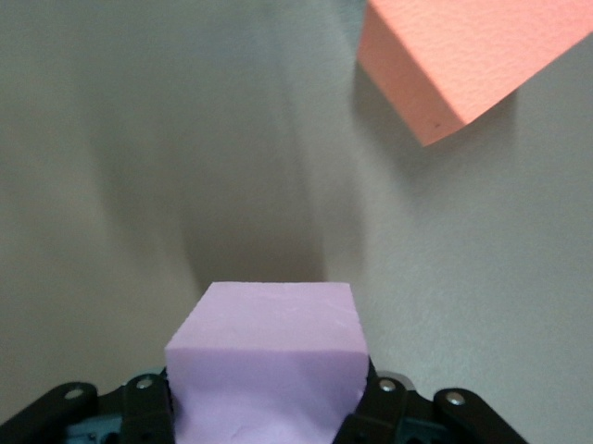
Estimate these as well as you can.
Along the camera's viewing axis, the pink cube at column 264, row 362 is 10.7 centimetres out.
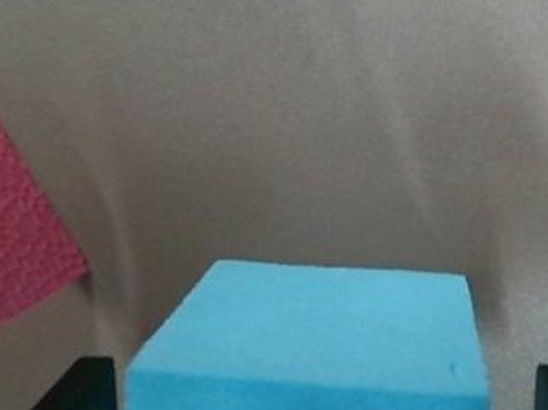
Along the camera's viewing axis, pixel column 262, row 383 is 12.2 centimetres out.
